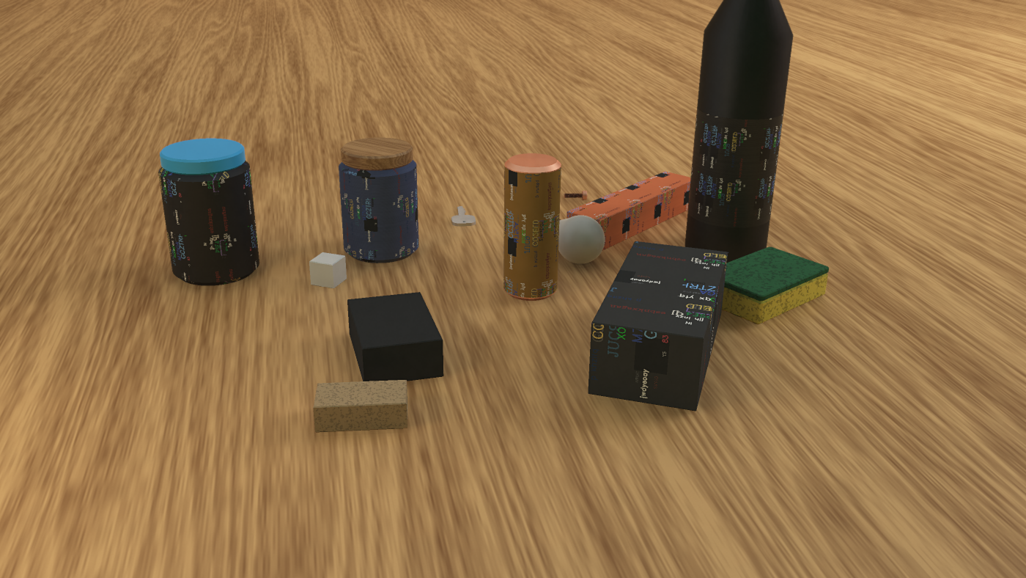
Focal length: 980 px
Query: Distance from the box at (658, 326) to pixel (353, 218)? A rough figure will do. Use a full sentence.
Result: A straight line from pixel (353, 218) to the box at (658, 326) would be 39 centimetres long.
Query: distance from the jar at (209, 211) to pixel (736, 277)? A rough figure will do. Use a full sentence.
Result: The straight-line distance between the jar at (209, 211) and pixel (736, 277) is 51 centimetres.
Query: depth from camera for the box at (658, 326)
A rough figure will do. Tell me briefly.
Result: The box at (658, 326) sits 75 centimetres from the camera.
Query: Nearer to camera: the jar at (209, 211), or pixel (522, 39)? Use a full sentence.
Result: In this photo, of the jar at (209, 211) and pixel (522, 39), the one closer to the camera is the jar at (209, 211).
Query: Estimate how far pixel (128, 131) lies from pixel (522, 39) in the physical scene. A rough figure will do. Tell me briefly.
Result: The distance separating pixel (522, 39) and pixel (128, 131) is roughly 103 centimetres.
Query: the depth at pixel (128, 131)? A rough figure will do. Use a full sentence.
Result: In this image, the depth of pixel (128, 131) is roughly 149 centimetres.
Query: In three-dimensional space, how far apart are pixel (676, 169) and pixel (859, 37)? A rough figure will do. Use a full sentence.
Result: Taking depth into account, pixel (676, 169) and pixel (859, 37) are 125 centimetres apart.
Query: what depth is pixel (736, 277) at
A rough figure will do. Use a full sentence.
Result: The distance from the camera to pixel (736, 277) comes out to 93 centimetres.
